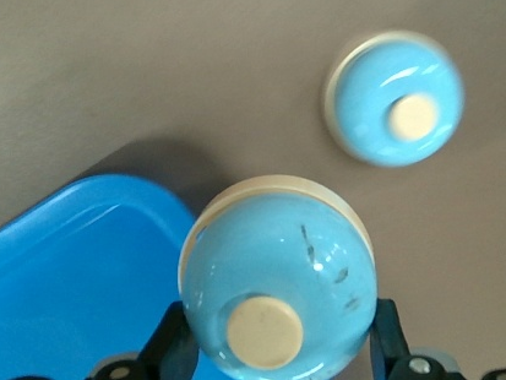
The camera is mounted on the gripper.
Input: Camera-relative depth: does the blue tray seen at column 69, row 289 move closer or farther to get to the cream button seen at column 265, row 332?
Output: closer
Input: Which side of the cream button is the blue tray seen at column 69, row 289 on in the image, left or right?
Output: left
Input: In the robot's view, is the cream button narrower than 30 millimetres? (yes/no)
Output: yes
